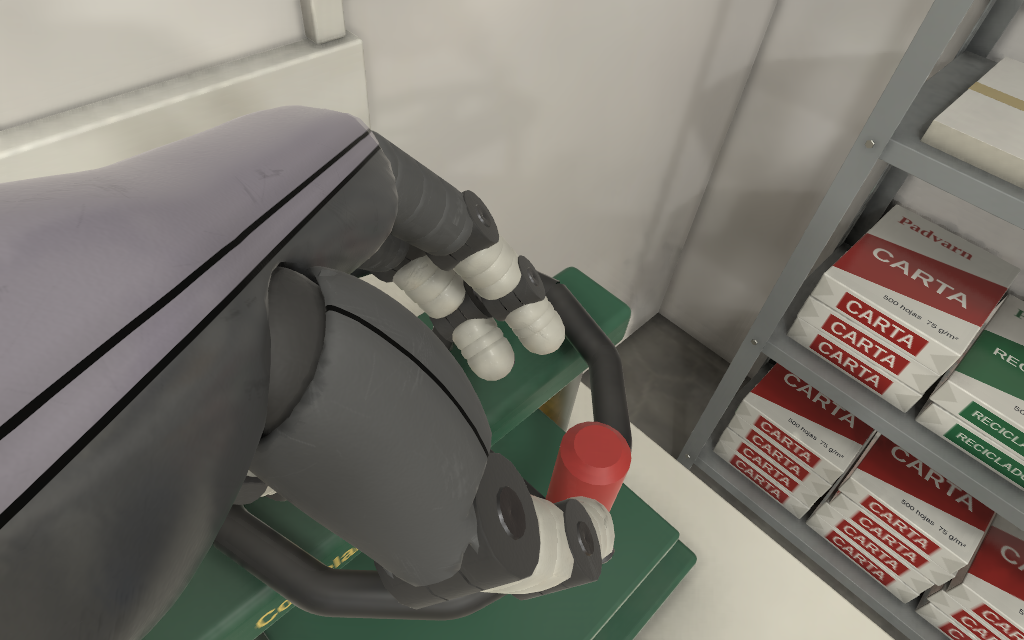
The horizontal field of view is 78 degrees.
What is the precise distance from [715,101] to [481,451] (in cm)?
128.8

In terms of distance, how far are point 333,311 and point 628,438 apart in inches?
8.21

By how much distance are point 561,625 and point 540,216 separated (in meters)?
0.752

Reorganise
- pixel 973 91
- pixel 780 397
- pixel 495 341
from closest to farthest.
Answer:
pixel 495 341 → pixel 973 91 → pixel 780 397

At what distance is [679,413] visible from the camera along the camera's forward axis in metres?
1.586

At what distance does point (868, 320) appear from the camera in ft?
3.213

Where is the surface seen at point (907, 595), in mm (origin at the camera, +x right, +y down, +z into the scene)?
(747, 520, 1200)

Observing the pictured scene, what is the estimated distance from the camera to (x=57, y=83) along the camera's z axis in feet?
1.415

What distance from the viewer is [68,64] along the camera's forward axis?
0.429 metres

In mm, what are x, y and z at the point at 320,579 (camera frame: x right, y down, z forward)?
(-65, 89, 217)

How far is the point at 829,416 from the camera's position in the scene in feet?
4.092

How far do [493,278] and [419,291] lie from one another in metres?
0.025

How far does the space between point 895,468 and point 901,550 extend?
14.6cm

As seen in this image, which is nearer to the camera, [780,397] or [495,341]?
[495,341]

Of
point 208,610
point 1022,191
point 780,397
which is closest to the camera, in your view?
point 208,610

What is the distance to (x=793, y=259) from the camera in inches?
38.37

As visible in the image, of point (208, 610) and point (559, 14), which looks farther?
point (559, 14)

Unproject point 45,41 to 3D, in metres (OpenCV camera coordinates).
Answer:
(-0.303, -0.181, 0.413)

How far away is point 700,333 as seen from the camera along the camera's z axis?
1732 millimetres

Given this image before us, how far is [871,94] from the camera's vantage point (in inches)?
44.61

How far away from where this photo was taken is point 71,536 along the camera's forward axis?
1.87 inches

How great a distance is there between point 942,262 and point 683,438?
692 mm

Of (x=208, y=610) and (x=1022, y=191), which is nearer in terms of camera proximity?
(x=208, y=610)
